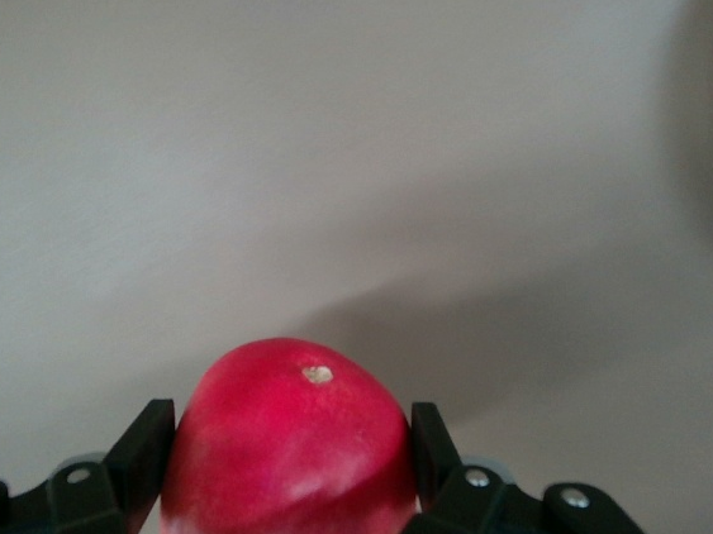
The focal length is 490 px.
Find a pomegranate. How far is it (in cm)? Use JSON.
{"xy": [290, 454], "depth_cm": 12.5}
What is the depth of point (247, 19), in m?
0.24
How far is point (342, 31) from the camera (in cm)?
24.1
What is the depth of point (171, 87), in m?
0.24
